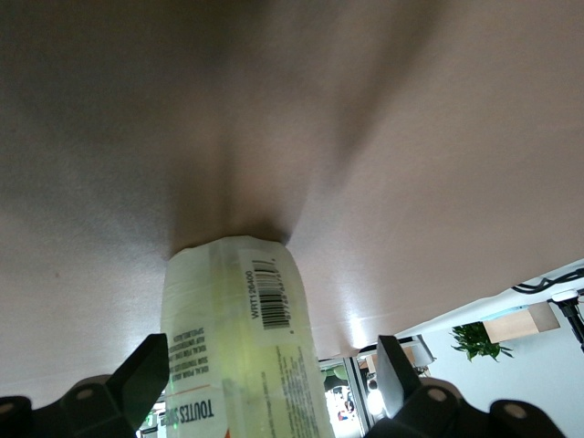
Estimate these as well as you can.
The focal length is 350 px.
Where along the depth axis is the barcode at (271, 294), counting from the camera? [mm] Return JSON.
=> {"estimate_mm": 156}
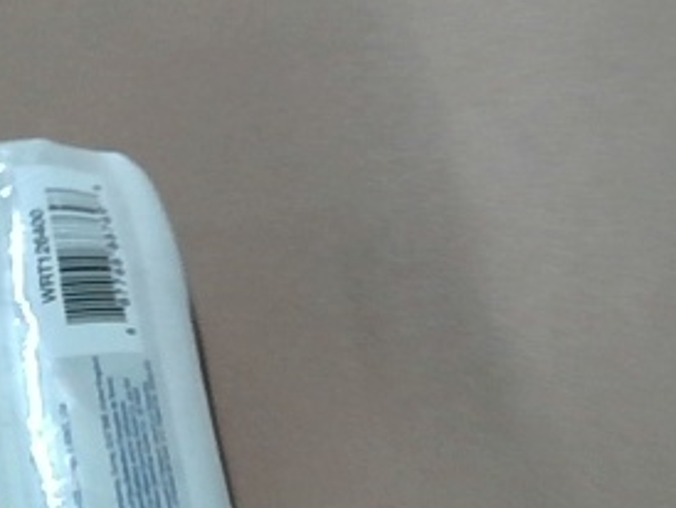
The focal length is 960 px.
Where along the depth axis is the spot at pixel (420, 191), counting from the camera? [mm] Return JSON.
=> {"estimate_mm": 254}
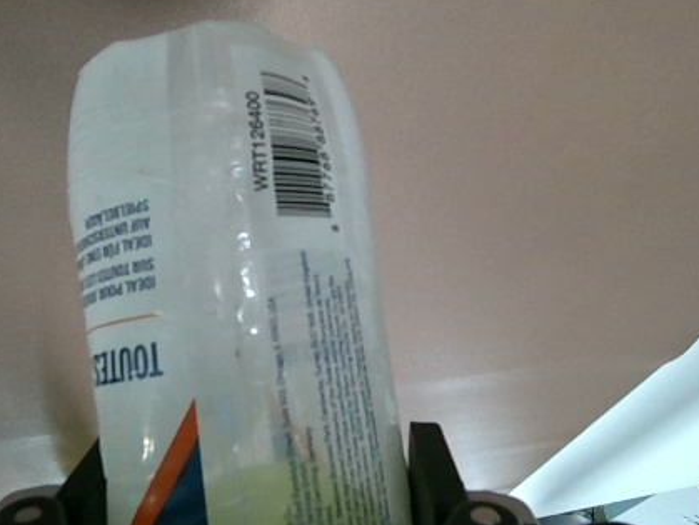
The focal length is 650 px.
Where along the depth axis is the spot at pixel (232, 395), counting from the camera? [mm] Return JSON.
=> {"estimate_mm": 120}
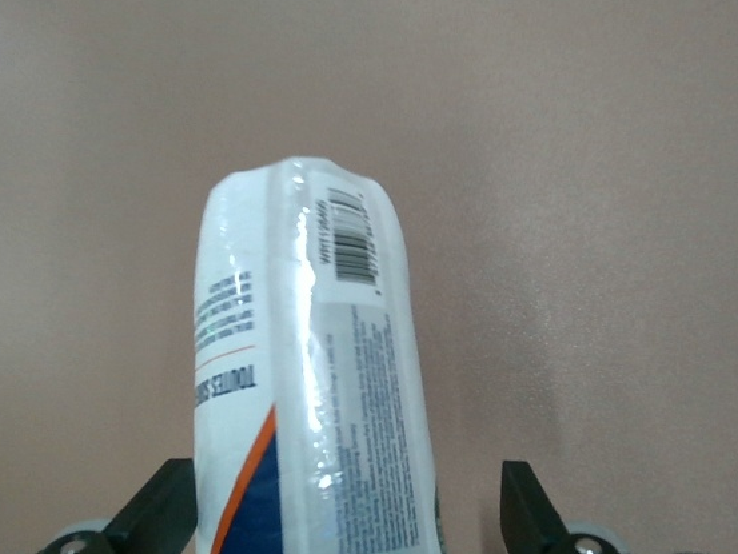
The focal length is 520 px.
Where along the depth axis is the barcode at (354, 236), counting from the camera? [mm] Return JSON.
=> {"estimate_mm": 149}
